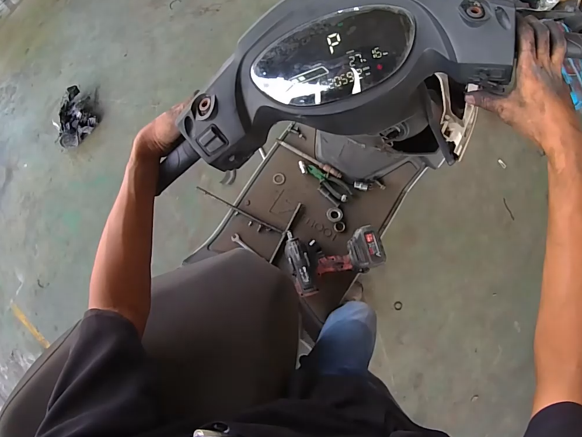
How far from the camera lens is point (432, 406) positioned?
1.377 metres

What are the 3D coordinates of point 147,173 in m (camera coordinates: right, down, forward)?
(-0.202, -0.059, 0.473)

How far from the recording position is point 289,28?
37.0 centimetres

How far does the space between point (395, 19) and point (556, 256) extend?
1.022ft

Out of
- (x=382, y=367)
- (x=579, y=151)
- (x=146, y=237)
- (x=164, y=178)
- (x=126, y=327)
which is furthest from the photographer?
(x=382, y=367)

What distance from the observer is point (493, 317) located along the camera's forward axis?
1447 mm

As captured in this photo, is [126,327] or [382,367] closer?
[126,327]

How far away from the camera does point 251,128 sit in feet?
1.442

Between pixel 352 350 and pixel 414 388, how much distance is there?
2.973 ft

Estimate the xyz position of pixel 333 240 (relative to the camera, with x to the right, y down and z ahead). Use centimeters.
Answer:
(11.9, 6.1, 102.1)

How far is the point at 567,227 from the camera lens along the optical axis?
286mm

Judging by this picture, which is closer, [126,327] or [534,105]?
[534,105]

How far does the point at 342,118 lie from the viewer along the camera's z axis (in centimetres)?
43.5

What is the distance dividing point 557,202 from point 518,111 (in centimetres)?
10.6

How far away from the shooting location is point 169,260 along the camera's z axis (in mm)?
1554

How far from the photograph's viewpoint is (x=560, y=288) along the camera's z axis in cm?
28.9

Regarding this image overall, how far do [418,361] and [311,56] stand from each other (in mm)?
1415

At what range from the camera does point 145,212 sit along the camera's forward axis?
0.457 metres

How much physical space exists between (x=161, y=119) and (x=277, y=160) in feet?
2.057

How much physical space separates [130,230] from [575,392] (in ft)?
1.772

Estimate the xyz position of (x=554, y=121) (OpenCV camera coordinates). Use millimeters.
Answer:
(265, -98, 284)

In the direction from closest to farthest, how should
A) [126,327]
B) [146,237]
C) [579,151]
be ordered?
[579,151] < [126,327] < [146,237]
